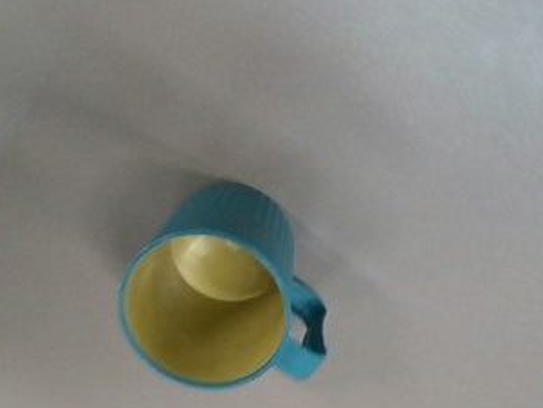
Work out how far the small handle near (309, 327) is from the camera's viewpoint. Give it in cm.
39.7
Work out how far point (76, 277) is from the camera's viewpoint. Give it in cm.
42.6
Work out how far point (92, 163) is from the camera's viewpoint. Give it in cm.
40.4
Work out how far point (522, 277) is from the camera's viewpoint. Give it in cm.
40.1
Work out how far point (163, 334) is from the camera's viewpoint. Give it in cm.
36.2
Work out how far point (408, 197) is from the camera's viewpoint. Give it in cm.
39.4
